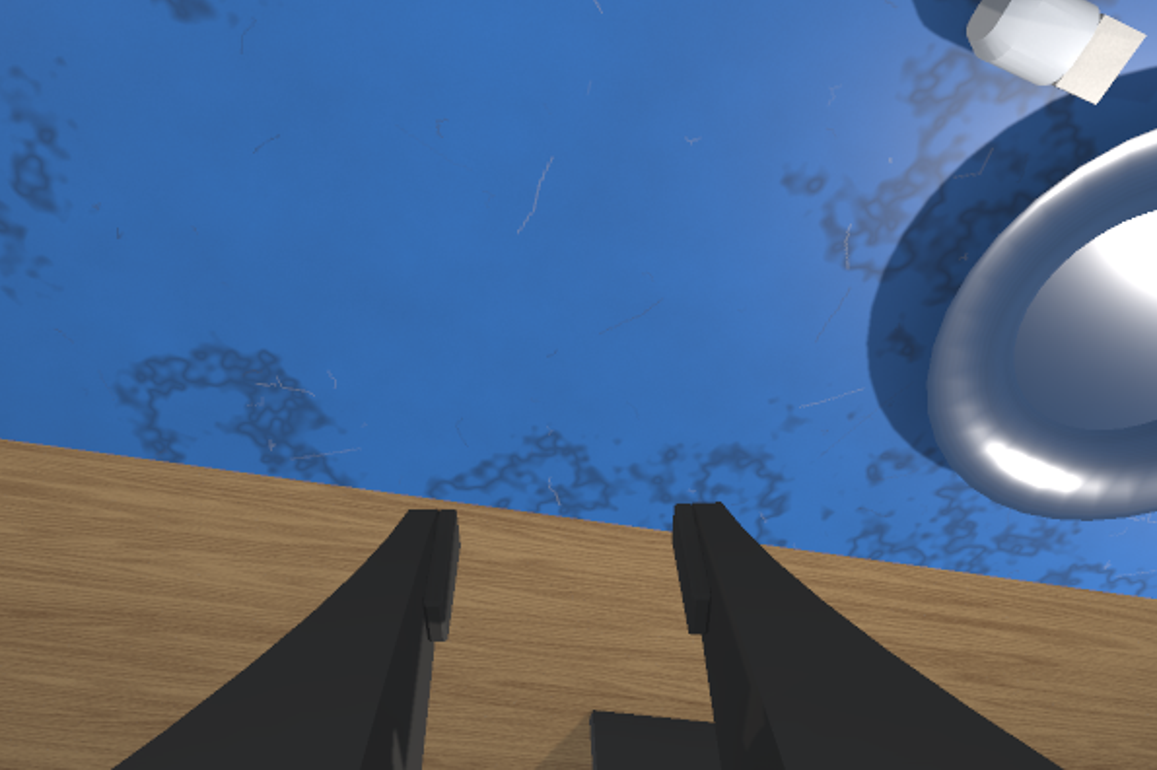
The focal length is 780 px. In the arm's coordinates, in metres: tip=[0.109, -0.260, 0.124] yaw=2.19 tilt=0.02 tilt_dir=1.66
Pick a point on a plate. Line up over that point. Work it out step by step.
Plate: pixel (1078, 345)
Going straight down, the gripper lands at: (549, 170)
Offset right in the image ≈ 0.182 m
Offset up in the image ≈ -0.066 m
Image right, in the arm's axes = (cos(yaw), sin(yaw)) = (cos(2.19), sin(2.19)) = (-0.580, 0.814)
Image up, in the arm's axes = (-sin(yaw), cos(yaw)) = (-0.814, -0.580)
Move = offset right · image right + offset up · image up = 0.182 · (-0.580, 0.814) + (-0.066) · (-0.814, -0.580) = (-0.052, 0.186) m
Goal = tip + move = (0.109, -0.260) + (-0.052, 0.186) = (0.057, -0.074) m
Length of the move = √((-0.052)² + 0.186²) = 0.193 m
Lined up before moving (within 0.02 m)? 0.193 ≥ 0.02, so no
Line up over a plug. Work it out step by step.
Plug: pixel (1051, 37)
Going straight down, the gripper lands at: (549, 170)
Offset right in the image ≈ 0.133 m
Offset up in the image ≈ 0.040 m
Image right, in the arm's axes = (cos(yaw), sin(yaw)) = (cos(2.19), sin(2.19)) = (-0.580, 0.814)
Image up, in the arm's axes = (-sin(yaw), cos(yaw)) = (-0.814, -0.580)
Move = offset right · image right + offset up · image up = 0.133 · (-0.580, 0.814) + 0.040 · (-0.814, -0.580) = (-0.110, 0.085) m
Goal = tip + move = (0.109, -0.260) + (-0.110, 0.085) = (-0.001, -0.175) m
Length of the move = √((-0.110)² + 0.085²) = 0.139 m
Lined up before moving (within 0.02 m)? 0.139 ≥ 0.02, so no
